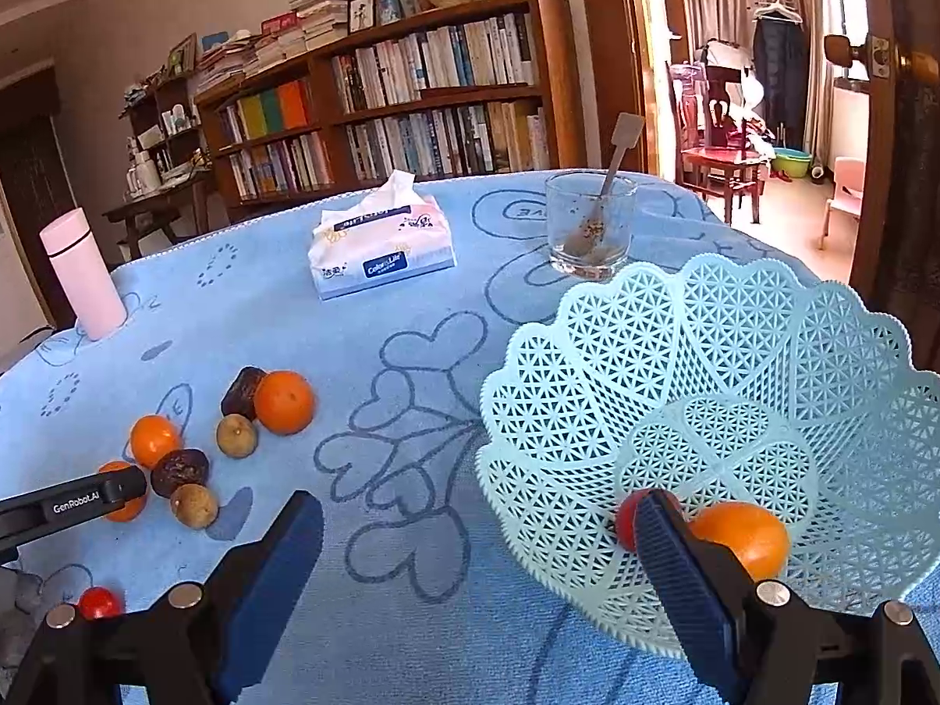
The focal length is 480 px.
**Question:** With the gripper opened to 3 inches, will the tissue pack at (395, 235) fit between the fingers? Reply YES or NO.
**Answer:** NO

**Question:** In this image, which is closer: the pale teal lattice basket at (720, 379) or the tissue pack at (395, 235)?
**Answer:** the pale teal lattice basket

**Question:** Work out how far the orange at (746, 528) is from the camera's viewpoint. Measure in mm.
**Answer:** 148 millimetres

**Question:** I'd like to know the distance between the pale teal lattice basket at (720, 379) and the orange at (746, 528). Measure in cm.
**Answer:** 11.6 centimetres

